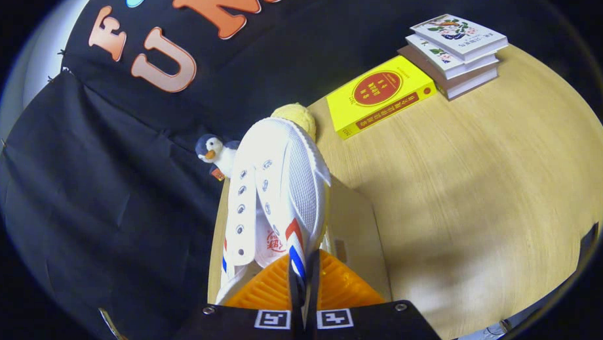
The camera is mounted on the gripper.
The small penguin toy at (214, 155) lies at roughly 0.638 metres from the camera.
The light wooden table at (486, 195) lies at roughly 0.232 metres from the camera.
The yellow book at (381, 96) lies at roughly 0.442 metres from the camera.
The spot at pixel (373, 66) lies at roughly 0.629 metres from the camera.
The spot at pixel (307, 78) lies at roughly 0.698 metres from the camera.
